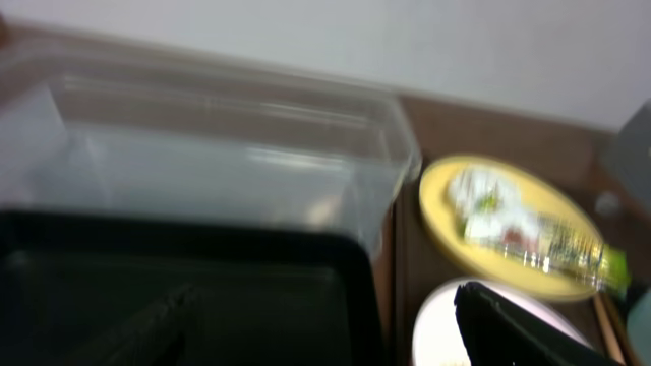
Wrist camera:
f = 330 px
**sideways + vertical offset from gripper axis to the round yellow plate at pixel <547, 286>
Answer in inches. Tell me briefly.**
You'd move 7.8 in right and 5.5 in down.

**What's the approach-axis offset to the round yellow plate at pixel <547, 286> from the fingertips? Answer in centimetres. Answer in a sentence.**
Along the gripper's pointing direction, the round yellow plate at pixel <547, 286> lies ahead of the fingertips by 15.5 cm.

